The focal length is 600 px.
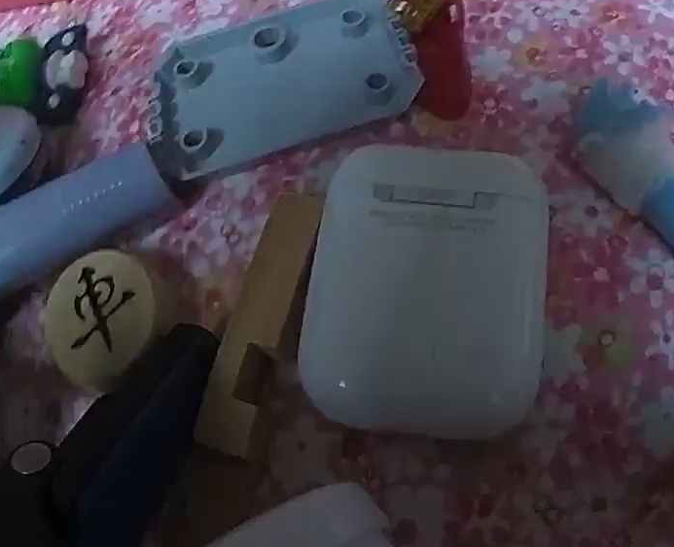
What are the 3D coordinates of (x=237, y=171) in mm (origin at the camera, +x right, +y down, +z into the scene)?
(-24, -23, 138)

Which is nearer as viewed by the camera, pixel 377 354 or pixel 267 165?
pixel 377 354

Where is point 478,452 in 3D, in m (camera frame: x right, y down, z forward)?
(0.024, 0.033, 0.105)

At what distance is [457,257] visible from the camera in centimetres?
10.1

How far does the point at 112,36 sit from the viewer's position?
0.168 metres

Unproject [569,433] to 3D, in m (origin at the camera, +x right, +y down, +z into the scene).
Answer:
(0.041, 0.031, 0.102)

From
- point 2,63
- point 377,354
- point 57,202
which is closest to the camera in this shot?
point 377,354

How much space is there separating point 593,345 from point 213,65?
114 mm

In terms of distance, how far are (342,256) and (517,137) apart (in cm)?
5.3

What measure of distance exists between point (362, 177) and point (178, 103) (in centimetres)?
6.4

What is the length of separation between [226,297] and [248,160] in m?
0.032

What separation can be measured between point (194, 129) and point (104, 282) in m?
0.043

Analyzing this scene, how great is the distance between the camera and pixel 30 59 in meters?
0.152

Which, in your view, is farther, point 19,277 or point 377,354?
point 19,277

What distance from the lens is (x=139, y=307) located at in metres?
0.118

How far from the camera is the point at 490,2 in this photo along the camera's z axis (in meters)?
0.145

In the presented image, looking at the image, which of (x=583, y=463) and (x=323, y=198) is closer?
(x=583, y=463)

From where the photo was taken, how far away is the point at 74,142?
0.503 ft

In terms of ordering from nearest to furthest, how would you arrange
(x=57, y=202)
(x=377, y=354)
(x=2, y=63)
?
(x=377, y=354), (x=57, y=202), (x=2, y=63)

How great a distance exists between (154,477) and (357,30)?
0.370 ft

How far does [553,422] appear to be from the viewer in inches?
4.07

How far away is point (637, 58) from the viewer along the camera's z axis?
0.424 feet

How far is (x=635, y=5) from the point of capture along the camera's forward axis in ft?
0.449
